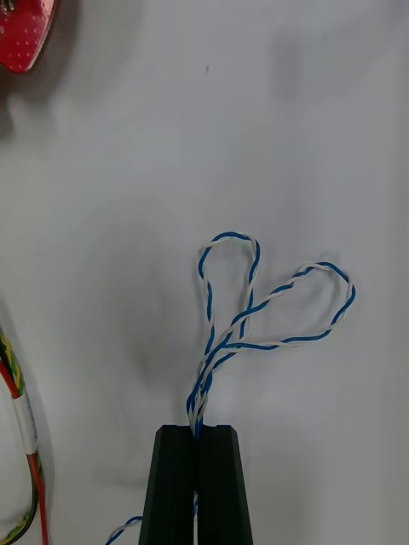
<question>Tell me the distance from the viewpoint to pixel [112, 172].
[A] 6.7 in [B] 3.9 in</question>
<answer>[B] 3.9 in</answer>
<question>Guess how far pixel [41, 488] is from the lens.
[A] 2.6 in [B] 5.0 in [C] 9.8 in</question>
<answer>[B] 5.0 in</answer>
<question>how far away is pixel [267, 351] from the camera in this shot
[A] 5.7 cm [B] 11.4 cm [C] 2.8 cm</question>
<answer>[B] 11.4 cm</answer>
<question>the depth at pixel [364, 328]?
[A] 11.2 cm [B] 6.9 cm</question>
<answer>[A] 11.2 cm</answer>
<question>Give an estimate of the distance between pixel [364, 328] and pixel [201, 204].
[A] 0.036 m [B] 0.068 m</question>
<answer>[B] 0.068 m</answer>
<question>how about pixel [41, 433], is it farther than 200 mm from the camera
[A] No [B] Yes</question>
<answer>[A] No</answer>
